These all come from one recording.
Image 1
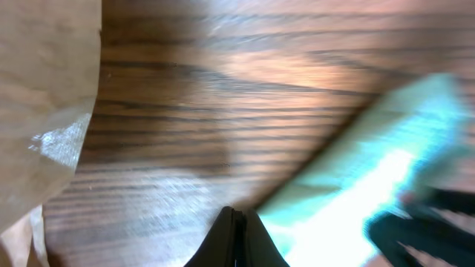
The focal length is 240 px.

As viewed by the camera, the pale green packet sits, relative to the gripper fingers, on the right.
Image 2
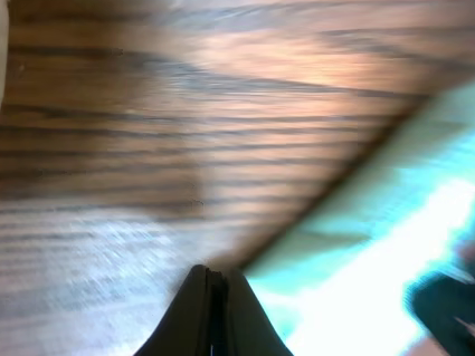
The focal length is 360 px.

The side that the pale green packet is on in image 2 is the right.
